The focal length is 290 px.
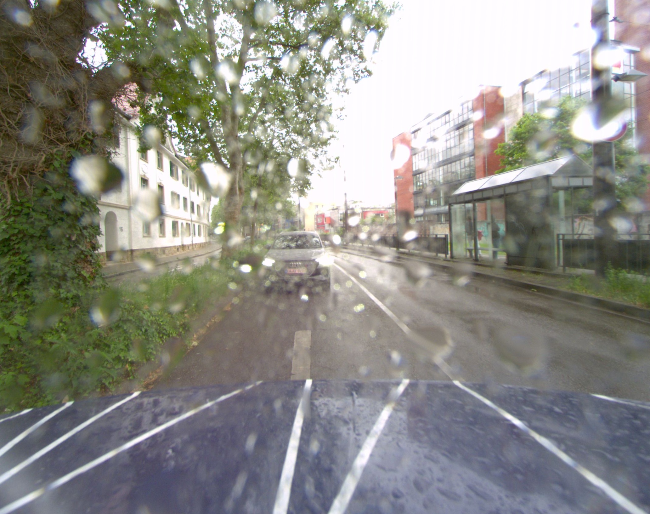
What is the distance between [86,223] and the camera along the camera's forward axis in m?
3.21

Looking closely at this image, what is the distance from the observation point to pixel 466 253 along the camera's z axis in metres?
11.9

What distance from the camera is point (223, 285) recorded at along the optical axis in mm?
7207

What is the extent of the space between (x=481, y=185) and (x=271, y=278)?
891cm

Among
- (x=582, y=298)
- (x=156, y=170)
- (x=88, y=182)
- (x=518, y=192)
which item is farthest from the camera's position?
(x=156, y=170)

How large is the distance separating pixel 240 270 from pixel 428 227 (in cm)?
2601

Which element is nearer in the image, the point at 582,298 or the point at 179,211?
the point at 582,298

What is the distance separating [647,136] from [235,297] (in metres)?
42.6

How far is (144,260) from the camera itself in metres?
20.8

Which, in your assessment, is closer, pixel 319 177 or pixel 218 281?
pixel 218 281

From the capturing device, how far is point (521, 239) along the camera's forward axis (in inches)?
347

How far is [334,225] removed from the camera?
7583 centimetres

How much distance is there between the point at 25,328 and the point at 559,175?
1080cm

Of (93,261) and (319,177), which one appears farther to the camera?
(319,177)

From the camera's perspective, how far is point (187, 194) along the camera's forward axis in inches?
1294

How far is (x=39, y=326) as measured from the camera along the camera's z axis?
8.77ft

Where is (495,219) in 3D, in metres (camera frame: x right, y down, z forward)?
(6.21, -1.40, 10.83)

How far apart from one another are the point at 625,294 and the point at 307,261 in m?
6.35

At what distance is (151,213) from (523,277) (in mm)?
24281

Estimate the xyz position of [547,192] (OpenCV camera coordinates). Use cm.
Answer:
(593, -175, 793)

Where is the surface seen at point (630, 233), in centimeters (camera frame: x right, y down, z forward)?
(1399, -112, 1395)

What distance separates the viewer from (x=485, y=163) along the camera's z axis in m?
33.4

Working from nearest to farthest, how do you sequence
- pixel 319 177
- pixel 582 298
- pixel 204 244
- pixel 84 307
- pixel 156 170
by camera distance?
1. pixel 84 307
2. pixel 582 298
3. pixel 319 177
4. pixel 156 170
5. pixel 204 244
